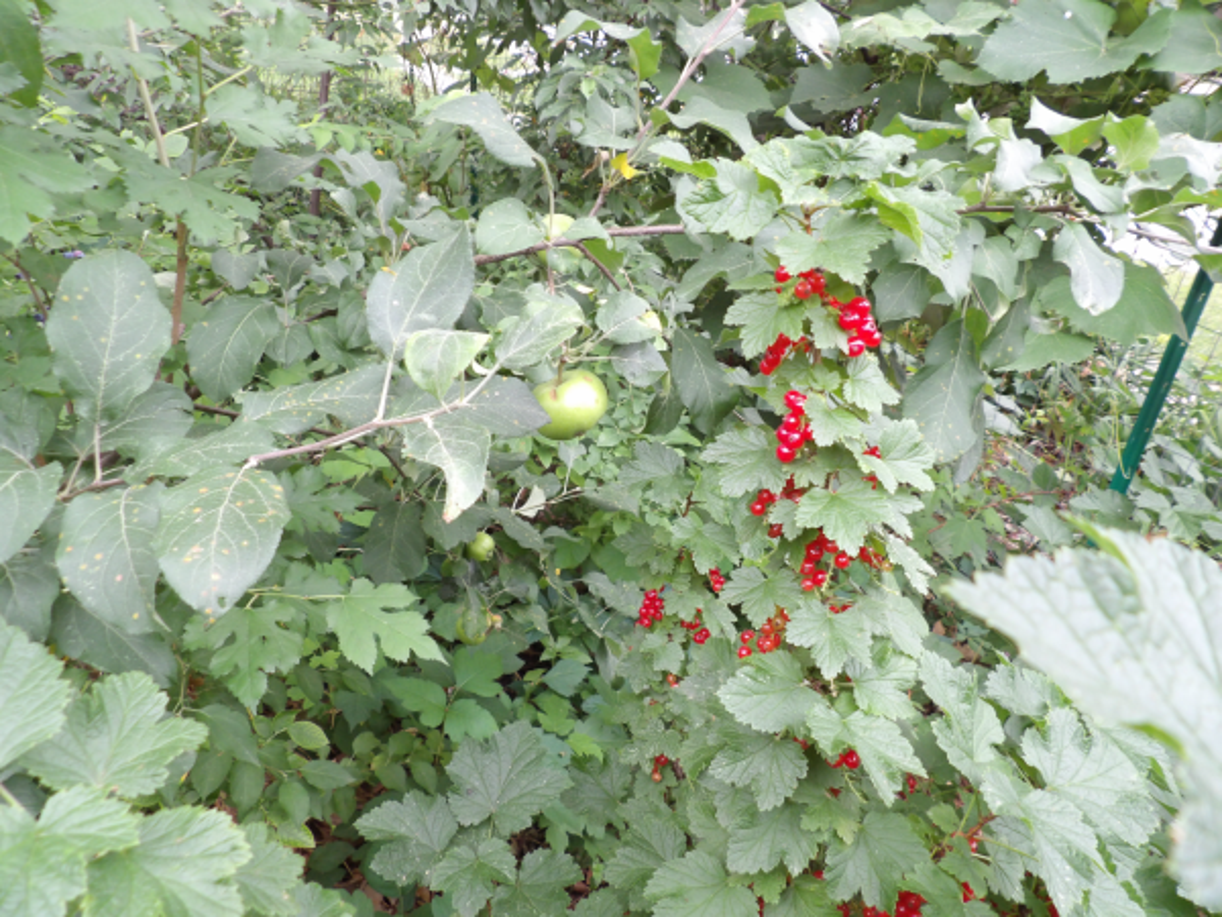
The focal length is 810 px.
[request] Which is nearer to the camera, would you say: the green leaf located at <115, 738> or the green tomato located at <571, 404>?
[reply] It looks like the green leaf is nearer.
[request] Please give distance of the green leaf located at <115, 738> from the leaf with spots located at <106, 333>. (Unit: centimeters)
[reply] ~17.1 centimeters
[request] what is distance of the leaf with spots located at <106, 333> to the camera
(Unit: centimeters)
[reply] Roughly 35.3 centimeters.
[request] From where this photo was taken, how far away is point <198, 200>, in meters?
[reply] Roughly 0.414 meters.
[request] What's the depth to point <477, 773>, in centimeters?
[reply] It's roughly 62.6 centimeters from the lens.
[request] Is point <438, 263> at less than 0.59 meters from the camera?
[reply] Yes.
